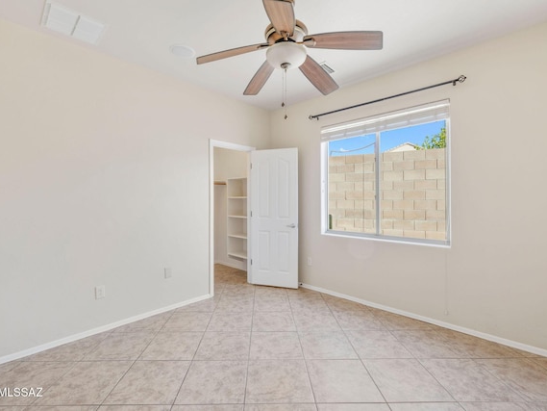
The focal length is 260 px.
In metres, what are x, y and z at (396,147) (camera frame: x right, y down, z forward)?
(1.42, -0.67, 3.03)

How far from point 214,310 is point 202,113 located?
7.94ft

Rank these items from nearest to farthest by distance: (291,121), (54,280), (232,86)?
1. (54,280)
2. (232,86)
3. (291,121)

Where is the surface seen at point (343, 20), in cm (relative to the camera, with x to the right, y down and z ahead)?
(56, -147, 208)

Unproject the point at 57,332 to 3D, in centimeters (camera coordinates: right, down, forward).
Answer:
(-188, 110, 219)

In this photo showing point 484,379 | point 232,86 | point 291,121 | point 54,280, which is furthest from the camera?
point 291,121

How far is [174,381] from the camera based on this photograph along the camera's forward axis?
1.76 m

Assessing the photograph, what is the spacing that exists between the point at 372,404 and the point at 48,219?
110 inches

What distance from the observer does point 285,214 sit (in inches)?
148

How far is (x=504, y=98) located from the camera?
229 centimetres

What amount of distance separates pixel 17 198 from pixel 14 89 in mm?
864

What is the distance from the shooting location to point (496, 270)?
234 centimetres

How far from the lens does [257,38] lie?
2247 millimetres

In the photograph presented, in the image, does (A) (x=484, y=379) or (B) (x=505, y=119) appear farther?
(B) (x=505, y=119)

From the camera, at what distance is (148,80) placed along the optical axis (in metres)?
2.79

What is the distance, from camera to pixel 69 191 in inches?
89.0

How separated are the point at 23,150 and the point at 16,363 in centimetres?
166

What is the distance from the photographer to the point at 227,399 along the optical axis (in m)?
1.60

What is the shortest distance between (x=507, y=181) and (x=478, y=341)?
4.68 feet

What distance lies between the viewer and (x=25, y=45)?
205 cm

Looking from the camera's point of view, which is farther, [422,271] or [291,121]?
[291,121]

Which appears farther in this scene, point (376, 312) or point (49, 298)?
point (376, 312)

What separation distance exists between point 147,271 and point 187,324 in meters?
0.73
